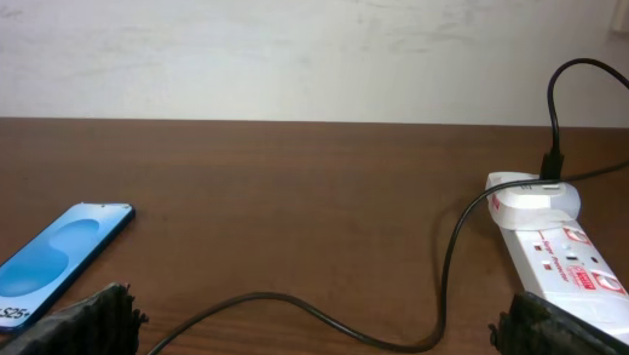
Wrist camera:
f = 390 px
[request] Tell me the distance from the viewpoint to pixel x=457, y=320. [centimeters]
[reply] 29.6cm
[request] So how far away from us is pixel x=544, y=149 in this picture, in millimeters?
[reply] 526mm
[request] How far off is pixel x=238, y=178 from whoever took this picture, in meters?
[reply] 0.490m
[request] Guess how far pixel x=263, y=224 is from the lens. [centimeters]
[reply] 40.7cm
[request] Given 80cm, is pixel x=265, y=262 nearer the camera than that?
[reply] yes
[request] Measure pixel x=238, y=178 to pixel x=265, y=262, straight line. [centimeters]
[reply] 15.9cm
